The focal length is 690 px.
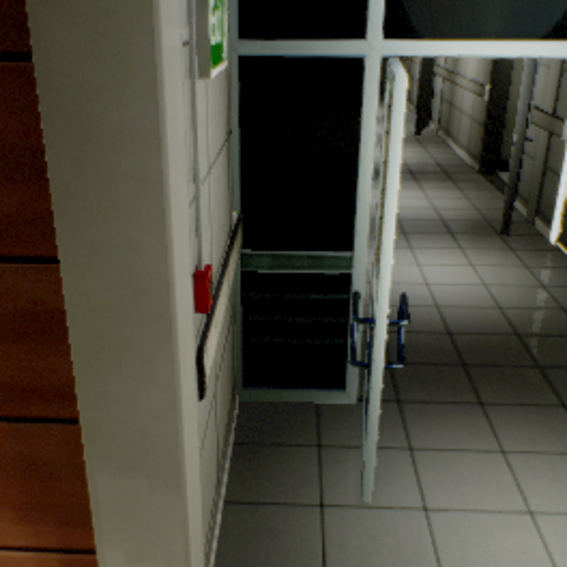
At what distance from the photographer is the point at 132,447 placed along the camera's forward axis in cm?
198

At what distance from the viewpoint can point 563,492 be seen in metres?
3.43

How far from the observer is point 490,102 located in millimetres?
9771

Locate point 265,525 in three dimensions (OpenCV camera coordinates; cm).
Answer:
(-9, 114, 316)

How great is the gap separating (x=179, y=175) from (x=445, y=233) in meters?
6.00

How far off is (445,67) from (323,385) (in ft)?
33.5

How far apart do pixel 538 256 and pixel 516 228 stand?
3.04 feet

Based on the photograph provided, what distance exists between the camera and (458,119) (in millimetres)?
11729

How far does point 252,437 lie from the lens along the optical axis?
12.6 ft

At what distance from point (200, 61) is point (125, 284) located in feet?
3.11

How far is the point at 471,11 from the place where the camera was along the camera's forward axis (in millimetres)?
3417

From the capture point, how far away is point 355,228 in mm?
3790

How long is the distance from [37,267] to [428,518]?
2.27 metres

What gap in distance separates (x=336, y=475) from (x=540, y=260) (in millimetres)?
4019

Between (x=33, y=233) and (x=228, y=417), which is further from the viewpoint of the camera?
(x=228, y=417)

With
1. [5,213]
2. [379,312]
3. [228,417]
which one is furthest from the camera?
[228,417]

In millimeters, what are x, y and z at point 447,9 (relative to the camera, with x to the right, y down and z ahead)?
(782, -1302, 3416)

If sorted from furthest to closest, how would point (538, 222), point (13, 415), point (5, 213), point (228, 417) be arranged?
point (538, 222) → point (228, 417) → point (13, 415) → point (5, 213)

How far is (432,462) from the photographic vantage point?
12.0ft

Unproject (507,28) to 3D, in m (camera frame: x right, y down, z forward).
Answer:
(1.08, -1.22, 3.44)

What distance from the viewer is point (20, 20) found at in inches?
62.7

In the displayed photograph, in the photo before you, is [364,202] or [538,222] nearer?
[364,202]

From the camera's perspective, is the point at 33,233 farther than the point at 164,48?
Yes
